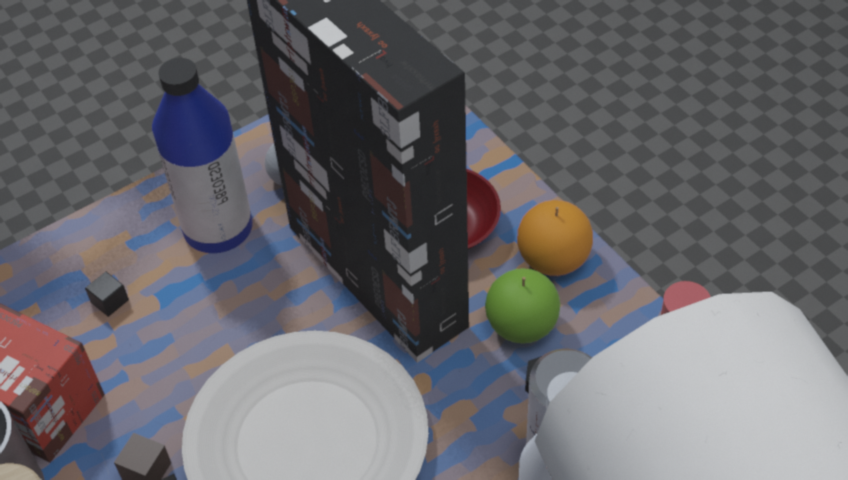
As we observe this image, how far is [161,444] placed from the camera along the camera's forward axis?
3.267ft

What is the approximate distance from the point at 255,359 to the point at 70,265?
0.21 metres

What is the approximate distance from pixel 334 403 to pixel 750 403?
2.270 feet

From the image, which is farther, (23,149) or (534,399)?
(23,149)

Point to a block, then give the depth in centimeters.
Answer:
(142, 459), 98.8 centimeters

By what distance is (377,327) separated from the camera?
3.580 ft

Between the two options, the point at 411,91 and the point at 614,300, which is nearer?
the point at 411,91

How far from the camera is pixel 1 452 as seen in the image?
0.93m

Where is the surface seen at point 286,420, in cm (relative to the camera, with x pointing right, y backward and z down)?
(-11.1, -103.3, 14.5)

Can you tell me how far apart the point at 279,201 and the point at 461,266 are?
0.24 metres

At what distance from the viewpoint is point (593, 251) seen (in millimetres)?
1133

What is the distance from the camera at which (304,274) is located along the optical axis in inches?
44.45

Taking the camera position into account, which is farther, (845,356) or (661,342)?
(845,356)

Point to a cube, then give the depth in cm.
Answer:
[107, 294], 109.4 cm

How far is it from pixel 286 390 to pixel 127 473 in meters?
0.14

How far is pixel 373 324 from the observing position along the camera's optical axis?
109.3 cm

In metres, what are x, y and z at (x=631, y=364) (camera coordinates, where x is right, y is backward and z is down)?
(0.063, -0.393, 0.038)

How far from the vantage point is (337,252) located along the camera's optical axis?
3.564 feet

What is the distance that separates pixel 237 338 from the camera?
1.09 meters
